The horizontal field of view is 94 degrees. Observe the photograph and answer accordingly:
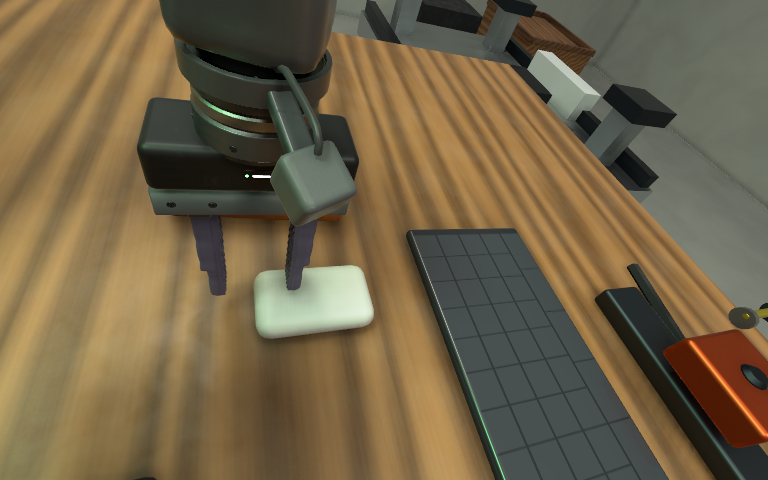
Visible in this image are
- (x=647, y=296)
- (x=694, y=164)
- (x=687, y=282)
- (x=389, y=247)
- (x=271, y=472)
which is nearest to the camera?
(x=271, y=472)

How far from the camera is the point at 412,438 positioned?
0.289 metres

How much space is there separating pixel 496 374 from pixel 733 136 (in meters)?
3.996

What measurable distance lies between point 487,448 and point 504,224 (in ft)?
0.968

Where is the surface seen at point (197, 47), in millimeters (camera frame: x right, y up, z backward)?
(-74, 77, -143)

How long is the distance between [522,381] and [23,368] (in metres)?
0.390

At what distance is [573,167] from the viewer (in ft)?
2.179

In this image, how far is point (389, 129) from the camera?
0.582 m

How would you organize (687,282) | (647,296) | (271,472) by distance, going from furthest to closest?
(687,282)
(647,296)
(271,472)

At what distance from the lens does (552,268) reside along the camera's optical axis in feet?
1.530

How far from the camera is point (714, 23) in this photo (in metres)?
3.099

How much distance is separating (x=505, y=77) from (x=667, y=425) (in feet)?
2.550

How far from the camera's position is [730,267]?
2.110 meters

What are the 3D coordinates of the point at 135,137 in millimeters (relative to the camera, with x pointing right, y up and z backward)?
(-292, 120, -423)

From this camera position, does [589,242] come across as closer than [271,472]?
No

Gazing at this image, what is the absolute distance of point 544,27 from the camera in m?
2.964

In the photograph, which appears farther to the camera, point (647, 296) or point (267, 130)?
point (647, 296)

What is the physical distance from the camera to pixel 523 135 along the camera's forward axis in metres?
0.696

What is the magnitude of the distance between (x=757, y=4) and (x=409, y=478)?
4.393 m

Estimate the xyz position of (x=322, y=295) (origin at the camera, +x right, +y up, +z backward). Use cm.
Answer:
(-5.5, -5.0, -32.3)

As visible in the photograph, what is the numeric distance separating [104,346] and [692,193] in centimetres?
344.2

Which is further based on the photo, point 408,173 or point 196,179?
point 408,173

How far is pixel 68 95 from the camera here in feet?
1.440
